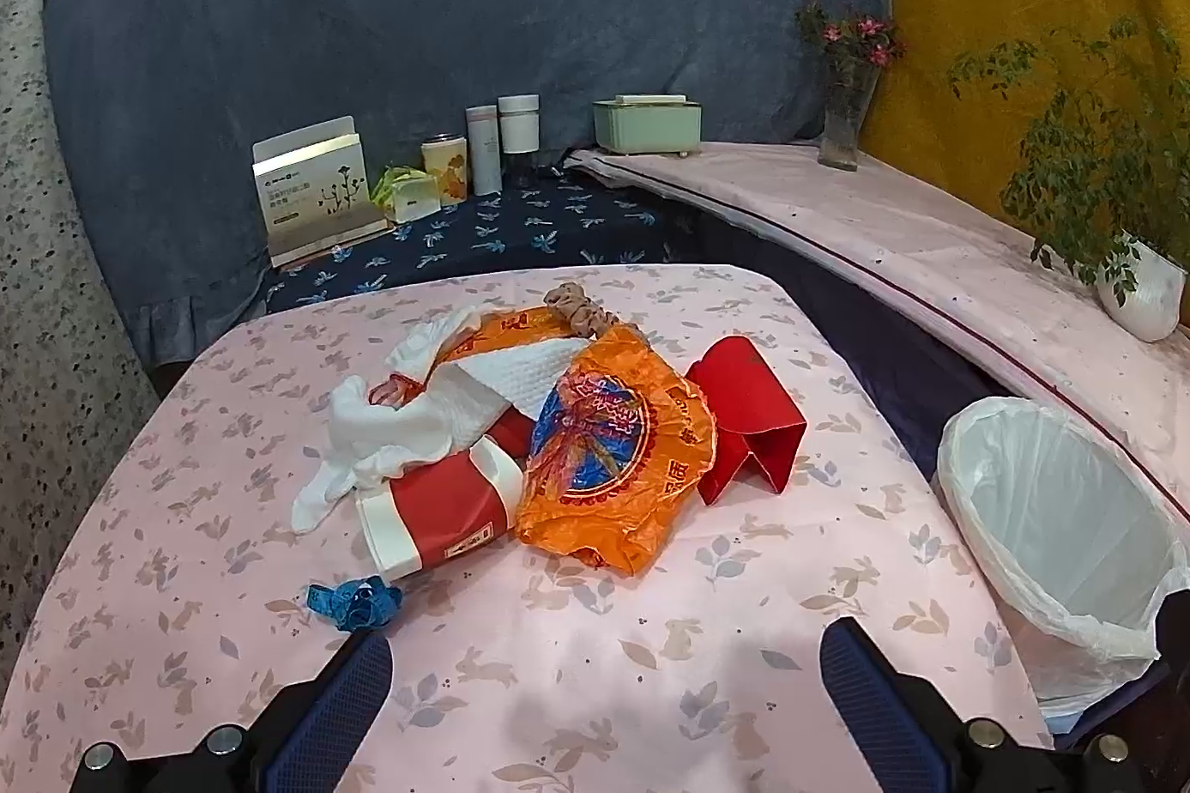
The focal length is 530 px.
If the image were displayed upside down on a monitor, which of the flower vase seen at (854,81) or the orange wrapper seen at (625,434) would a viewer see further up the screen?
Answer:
the orange wrapper
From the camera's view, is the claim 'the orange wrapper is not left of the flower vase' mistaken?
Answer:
yes
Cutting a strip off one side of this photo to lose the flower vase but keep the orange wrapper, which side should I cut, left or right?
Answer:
right
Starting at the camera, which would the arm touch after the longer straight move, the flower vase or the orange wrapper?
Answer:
the flower vase
